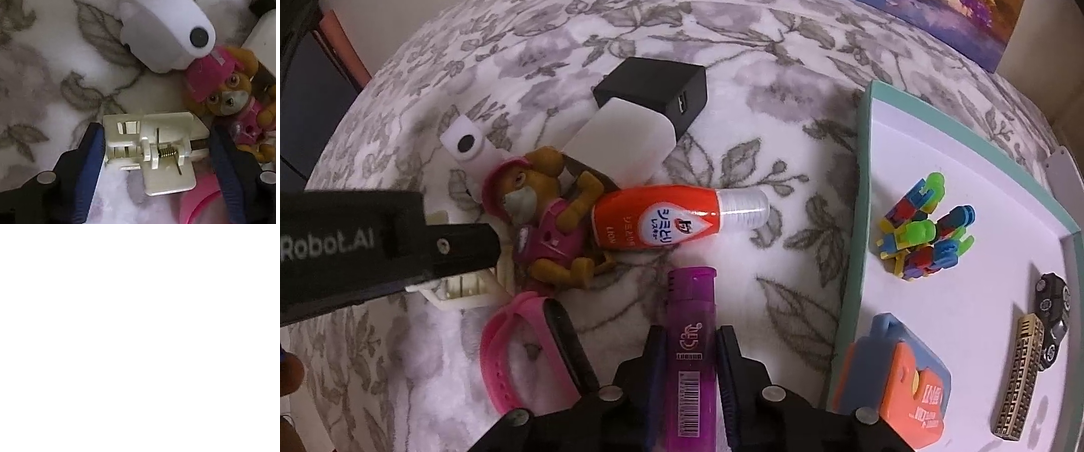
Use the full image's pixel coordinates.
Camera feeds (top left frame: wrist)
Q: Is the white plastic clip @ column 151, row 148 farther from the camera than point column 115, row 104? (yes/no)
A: no
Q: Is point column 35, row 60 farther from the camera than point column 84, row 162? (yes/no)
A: yes
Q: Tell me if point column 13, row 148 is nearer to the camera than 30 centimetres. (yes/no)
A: yes
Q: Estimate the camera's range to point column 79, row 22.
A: 14.6 centimetres.
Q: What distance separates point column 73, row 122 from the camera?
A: Roughly 14.7 centimetres.
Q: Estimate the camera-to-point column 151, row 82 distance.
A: It's about 15.2 centimetres away.
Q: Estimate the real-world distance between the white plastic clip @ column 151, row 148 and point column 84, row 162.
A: Around 3.7 centimetres.
